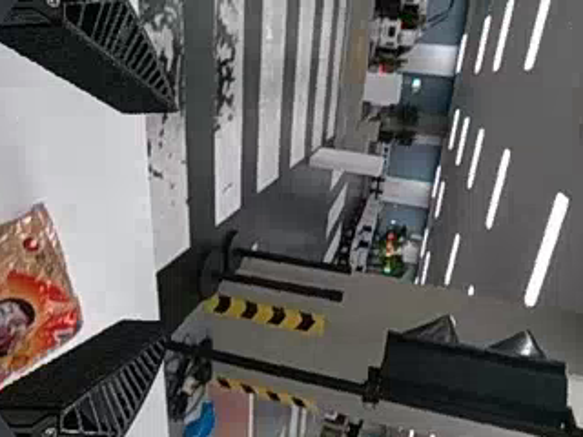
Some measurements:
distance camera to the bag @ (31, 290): 36 centimetres
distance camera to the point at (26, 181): 41 centimetres
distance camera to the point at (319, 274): 314 centimetres
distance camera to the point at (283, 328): 255 centimetres
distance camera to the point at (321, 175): 589 centimetres
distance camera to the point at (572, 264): 320 centimetres
